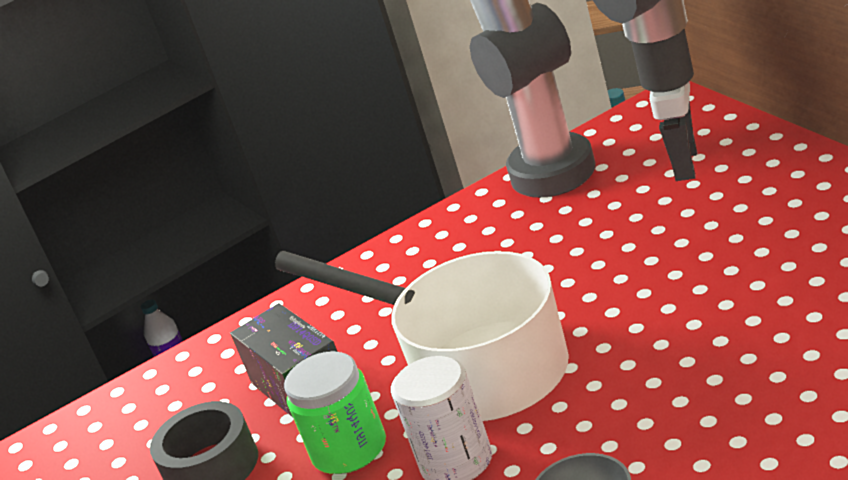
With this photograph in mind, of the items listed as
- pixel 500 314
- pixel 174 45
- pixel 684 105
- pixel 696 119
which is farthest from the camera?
pixel 174 45

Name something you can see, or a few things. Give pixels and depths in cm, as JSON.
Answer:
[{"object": "jar", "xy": [334, 413], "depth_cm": 145.1}, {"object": "can", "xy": [442, 419], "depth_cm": 138.8}]

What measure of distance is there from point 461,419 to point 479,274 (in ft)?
0.81

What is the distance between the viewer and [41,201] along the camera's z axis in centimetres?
270.0

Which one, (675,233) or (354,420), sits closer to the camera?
(354,420)

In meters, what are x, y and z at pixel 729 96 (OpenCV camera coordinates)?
(0.399, -0.187, 1.923)

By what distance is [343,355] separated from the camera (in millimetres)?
1490

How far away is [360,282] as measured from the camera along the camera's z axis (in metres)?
1.60

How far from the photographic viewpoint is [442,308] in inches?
63.55

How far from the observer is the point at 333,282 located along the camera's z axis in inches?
63.52

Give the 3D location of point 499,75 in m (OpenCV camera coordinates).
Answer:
(0.090, -0.197, 1.765)

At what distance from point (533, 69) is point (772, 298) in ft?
1.35

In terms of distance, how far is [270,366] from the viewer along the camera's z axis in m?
1.57

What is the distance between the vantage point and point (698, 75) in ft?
6.45

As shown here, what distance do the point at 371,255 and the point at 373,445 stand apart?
39.7 cm

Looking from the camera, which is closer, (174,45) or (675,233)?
(675,233)

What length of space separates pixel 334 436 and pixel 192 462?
155mm

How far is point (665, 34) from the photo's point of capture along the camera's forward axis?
1.49 metres
